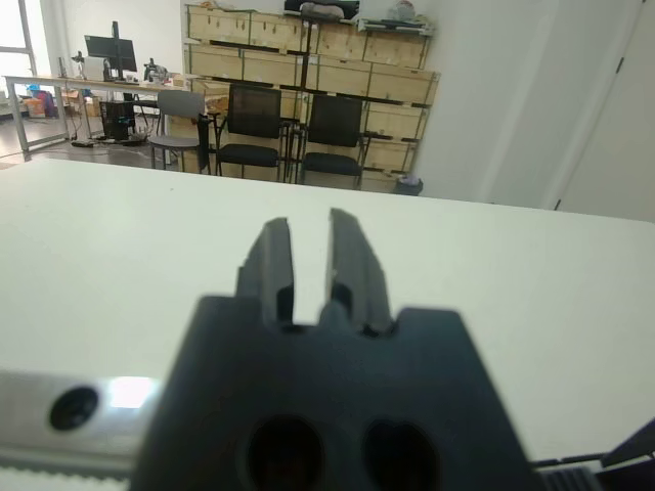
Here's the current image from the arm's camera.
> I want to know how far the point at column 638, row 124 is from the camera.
about 180.8 centimetres
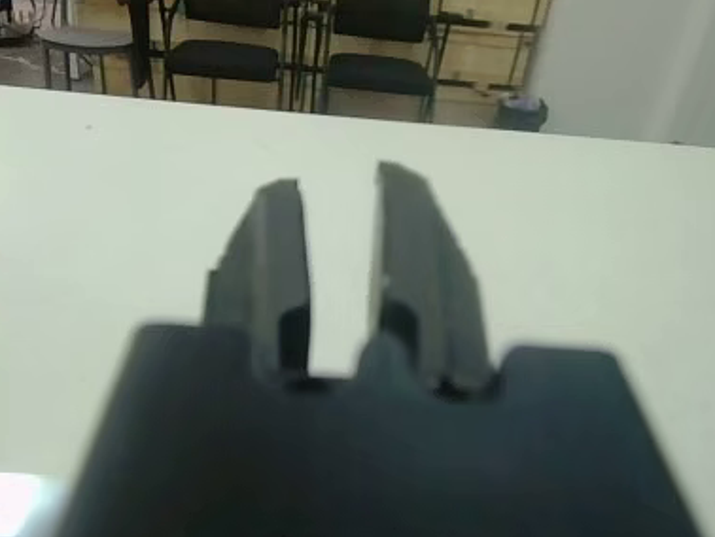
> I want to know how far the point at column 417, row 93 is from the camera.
about 228.0 centimetres
